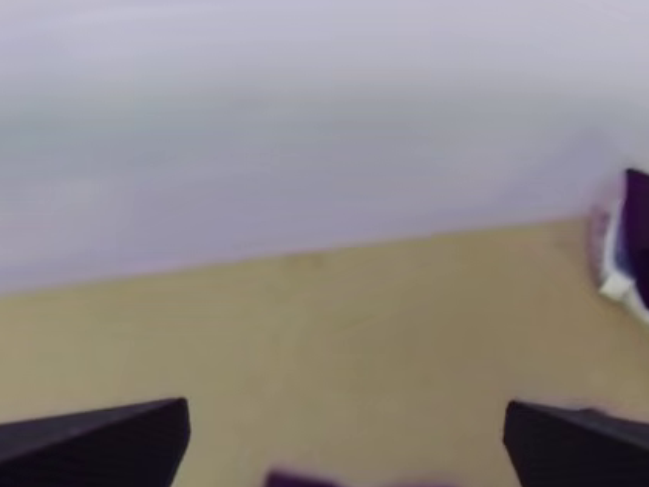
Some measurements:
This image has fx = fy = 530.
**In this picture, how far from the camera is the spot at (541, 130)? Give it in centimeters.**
62.3

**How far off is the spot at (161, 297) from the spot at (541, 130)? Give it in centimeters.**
48.8

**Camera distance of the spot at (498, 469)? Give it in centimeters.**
38.8

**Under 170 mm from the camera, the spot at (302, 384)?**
nope

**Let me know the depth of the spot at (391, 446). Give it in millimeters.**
392

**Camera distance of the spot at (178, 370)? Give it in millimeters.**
410

